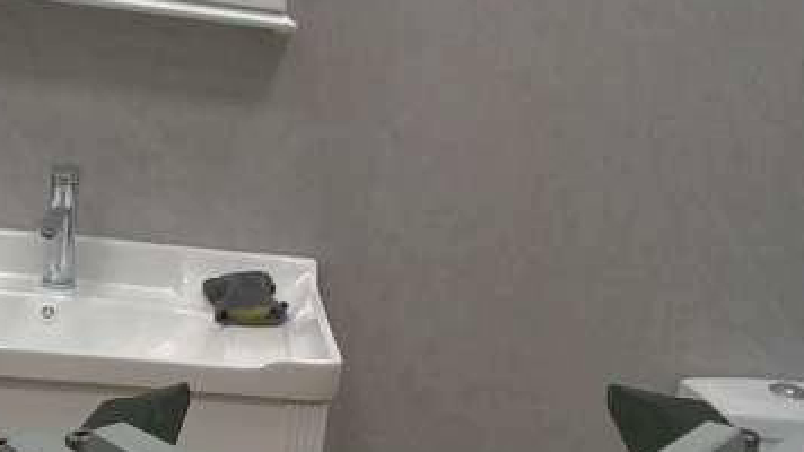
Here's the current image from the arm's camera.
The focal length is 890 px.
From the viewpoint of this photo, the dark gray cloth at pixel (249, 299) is 122.8 centimeters away.
